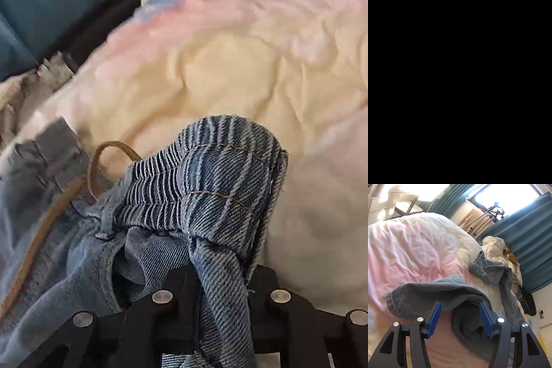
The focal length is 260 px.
Operator: How far away does the jeans near x=207, y=186 sit from the point where this was shot, in inches?
Robot: 3.6 inches
Operator: how much behind the spot at x=257, y=316 is the spot at x=229, y=49
Measure in inches.
Robot: 7.3 inches
Operator: Report the depth value at the spot at x=299, y=32. Measure in inches.
Robot: 8.9 inches
Operator: Of the spot at x=3, y=110 and the spot at x=300, y=117, which one is farther from the camera?
Robot: the spot at x=3, y=110
Operator: At what distance from the camera does the spot at x=130, y=122 appear, in inches?
Robot: 10.7 inches
Operator: Along the viewing direction, how far away is the spot at x=30, y=24, in inches?
Robot: 40.2 inches
